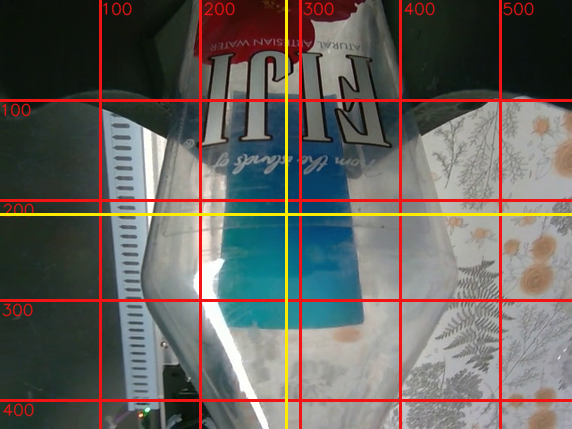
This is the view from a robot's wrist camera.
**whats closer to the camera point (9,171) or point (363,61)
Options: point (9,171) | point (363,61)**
point (363,61)

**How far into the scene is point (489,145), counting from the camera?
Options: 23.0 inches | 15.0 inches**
15.0 inches

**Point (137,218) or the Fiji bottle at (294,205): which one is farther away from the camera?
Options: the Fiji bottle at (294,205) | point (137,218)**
point (137,218)

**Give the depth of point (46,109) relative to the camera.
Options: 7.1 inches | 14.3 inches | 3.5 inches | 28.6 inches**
14.3 inches

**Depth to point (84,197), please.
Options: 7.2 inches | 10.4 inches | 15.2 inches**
15.2 inches

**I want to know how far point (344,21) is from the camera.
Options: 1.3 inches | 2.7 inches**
2.7 inches

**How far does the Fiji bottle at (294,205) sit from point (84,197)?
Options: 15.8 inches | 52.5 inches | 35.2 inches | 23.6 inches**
15.8 inches

